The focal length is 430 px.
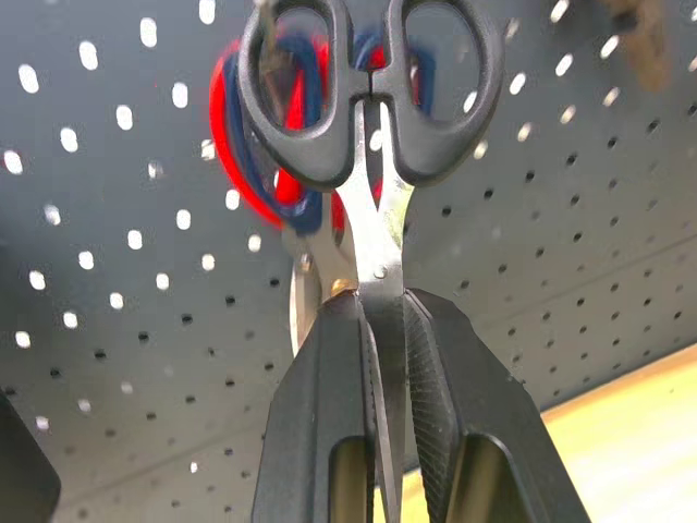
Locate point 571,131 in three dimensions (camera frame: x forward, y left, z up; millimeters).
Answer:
(219, -116, 69)

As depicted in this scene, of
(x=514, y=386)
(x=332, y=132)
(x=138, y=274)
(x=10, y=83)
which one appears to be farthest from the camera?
(x=138, y=274)

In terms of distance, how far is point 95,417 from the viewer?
0.788ft

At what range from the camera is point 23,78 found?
15.9 centimetres

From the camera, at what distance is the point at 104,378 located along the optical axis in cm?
22.8

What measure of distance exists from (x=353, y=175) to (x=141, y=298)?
0.153 m

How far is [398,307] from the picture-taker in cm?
10.5

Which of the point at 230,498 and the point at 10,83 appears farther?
the point at 230,498

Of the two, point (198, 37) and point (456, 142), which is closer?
point (456, 142)

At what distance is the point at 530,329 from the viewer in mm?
282

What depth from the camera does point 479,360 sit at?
0.236ft

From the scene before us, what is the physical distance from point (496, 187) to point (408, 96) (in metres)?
0.141

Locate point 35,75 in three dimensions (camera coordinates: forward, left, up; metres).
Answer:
(0.160, 0.118, 0.071)

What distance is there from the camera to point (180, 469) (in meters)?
0.275

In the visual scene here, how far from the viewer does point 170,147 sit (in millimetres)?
180

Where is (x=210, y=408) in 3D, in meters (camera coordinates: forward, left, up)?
(0.255, 0.082, -0.087)

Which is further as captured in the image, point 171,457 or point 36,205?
point 171,457

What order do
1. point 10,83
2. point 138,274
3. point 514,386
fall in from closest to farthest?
point 514,386
point 10,83
point 138,274

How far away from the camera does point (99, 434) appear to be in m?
0.247

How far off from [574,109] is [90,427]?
31.5 centimetres

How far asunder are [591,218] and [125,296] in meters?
0.260

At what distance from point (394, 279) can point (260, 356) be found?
160 millimetres

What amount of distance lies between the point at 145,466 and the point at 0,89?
22.3 cm
